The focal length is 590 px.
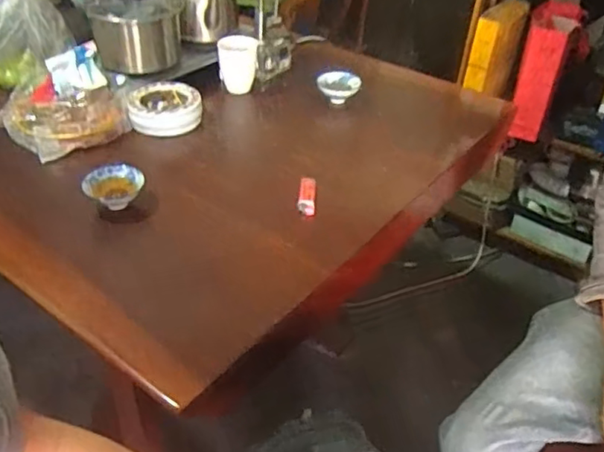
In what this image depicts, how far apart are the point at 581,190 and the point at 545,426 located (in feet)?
3.465

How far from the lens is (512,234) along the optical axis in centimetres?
183.6

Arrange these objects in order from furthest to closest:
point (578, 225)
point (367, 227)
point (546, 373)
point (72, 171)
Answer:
point (578, 225) > point (72, 171) > point (546, 373) > point (367, 227)

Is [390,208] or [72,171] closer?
[390,208]

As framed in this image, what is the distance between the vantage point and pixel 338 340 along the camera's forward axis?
151.3cm

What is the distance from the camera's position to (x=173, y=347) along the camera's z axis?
0.639m

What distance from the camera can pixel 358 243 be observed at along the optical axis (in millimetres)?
769

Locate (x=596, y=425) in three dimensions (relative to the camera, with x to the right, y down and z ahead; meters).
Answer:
(0.420, 0.285, 0.837)

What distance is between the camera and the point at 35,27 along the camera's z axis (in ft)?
3.487

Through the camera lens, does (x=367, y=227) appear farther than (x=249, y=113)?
No

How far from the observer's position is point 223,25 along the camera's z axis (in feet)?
3.839

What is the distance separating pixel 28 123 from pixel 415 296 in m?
1.204

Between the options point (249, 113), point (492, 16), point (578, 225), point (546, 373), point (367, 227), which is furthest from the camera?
point (578, 225)

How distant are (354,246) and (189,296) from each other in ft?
0.724

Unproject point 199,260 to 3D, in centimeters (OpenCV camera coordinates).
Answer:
(-13.4, 4.5, 77.1)

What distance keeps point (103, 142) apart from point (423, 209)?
527 millimetres

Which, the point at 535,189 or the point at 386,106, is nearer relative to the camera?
the point at 386,106

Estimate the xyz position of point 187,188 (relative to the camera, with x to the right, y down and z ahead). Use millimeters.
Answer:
(-174, -57, 892)

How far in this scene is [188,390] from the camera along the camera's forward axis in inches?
23.52

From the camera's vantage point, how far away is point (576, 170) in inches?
66.96

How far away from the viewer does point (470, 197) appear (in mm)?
1863

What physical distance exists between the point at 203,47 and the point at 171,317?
0.680m
